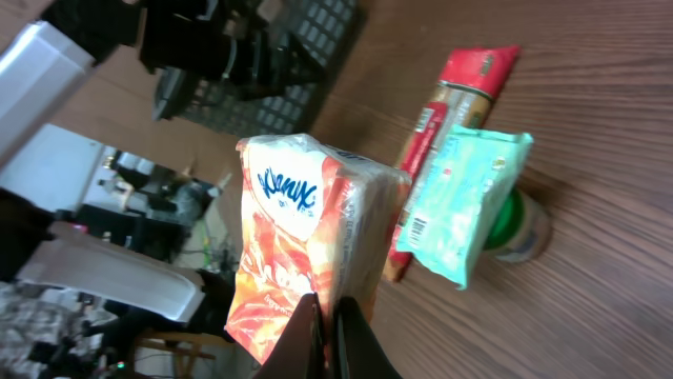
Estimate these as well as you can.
Find the distance between the tissue pack at pixel [305, 242] and the camera.
Answer:
9.8 cm
I want to know how far the teal packet at pixel [462, 205] is from the tissue pack at pixel [305, 242].
Answer:
20.4 cm
Does the gap between the lens and the pasta pack at pixel [452, 105] exceed 60 cm? Yes or no?
Answer:
No
So how far away from us is pixel [511, 199] in this picture?
Answer:
26.7 cm
How far apart are pixel [69, 53] and pixel [461, 140] in real space, point to point?
Answer:
37.8 cm
